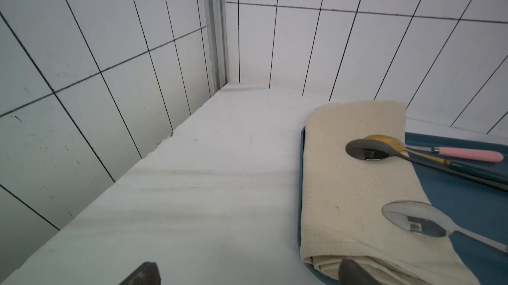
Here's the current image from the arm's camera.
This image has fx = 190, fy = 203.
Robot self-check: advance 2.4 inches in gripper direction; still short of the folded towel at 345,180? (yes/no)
yes

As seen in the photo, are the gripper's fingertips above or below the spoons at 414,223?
below

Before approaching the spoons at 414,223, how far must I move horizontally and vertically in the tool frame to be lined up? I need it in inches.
right: 6.7, down: 2.0

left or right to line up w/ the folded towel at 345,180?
right

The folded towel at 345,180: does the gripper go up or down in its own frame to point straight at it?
down

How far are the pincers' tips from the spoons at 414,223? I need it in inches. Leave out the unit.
7.6

